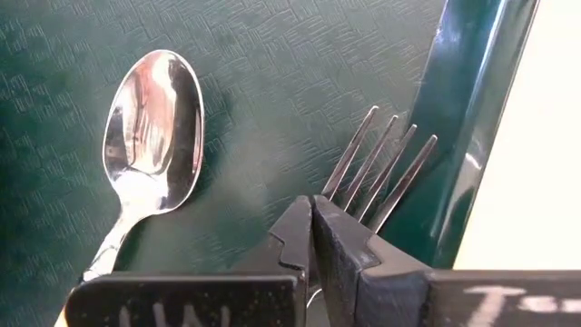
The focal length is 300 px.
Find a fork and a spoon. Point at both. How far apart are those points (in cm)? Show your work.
Fork: pixel (381, 173), depth ≈ 11.4 cm
Spoon: pixel (150, 136), depth ≈ 11.1 cm
Difference in the image plane ≈ 8.8 cm
Depth difference = 11.4 − 11.1 = 0.3 cm
Total distance = √(difference in the image plane² + depth difference²) = √(8.8² + 0.3²) = 8.8 cm
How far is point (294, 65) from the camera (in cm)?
12.1
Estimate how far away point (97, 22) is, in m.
0.131
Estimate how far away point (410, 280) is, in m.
0.043
